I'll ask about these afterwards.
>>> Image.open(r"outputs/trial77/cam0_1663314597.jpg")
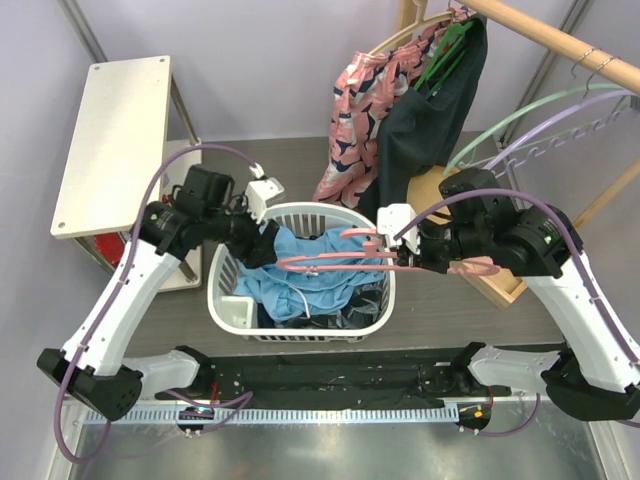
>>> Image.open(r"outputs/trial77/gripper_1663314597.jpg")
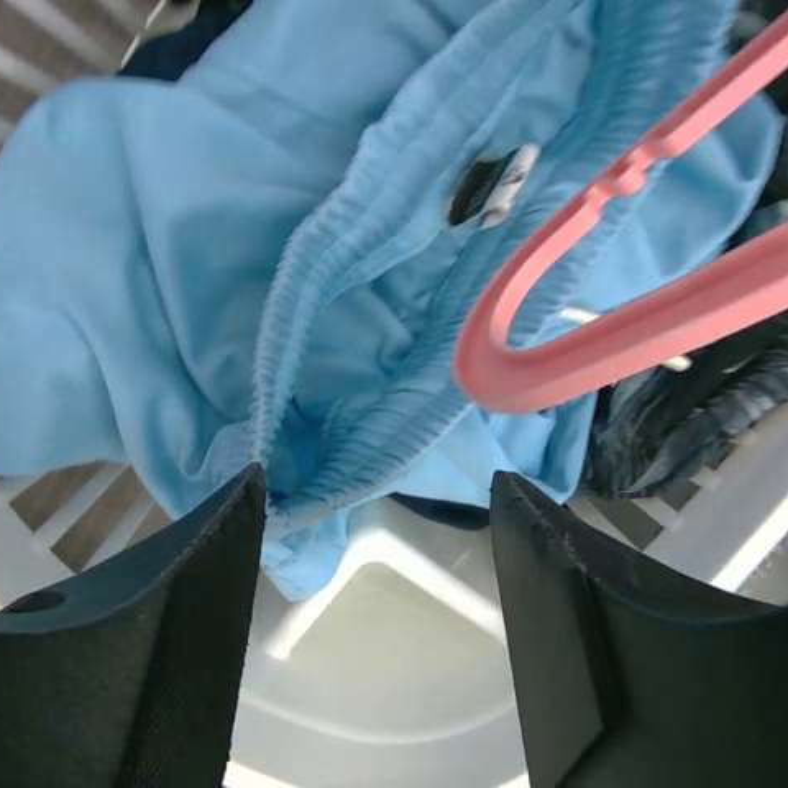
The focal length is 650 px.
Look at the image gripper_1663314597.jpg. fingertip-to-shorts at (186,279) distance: 11 cm
